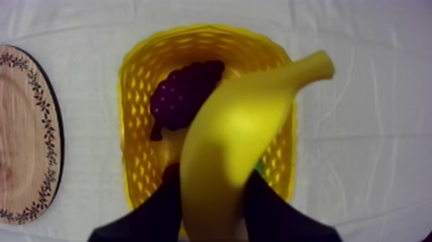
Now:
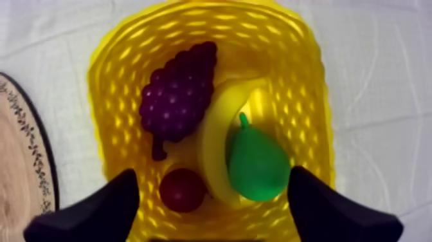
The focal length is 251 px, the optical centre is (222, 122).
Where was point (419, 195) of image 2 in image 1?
[374, 206]
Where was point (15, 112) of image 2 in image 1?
[33, 88]
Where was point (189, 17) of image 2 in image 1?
[201, 37]
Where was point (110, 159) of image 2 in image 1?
[127, 138]
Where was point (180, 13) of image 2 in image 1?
[196, 34]
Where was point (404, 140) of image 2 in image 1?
[364, 156]
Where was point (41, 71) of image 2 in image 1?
[62, 56]
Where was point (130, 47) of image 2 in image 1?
[151, 53]
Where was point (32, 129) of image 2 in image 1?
[48, 105]
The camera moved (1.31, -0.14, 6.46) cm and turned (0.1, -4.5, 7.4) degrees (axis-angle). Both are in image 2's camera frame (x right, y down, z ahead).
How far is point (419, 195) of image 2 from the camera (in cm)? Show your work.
Match in image 1: (374, 206)
Lens distortion: too large to triangulate
Estimated depth: about 30.7 cm
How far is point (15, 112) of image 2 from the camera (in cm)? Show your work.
Match in image 1: (33, 88)
Lens distortion: too large to triangulate
Estimated depth: about 24.6 cm
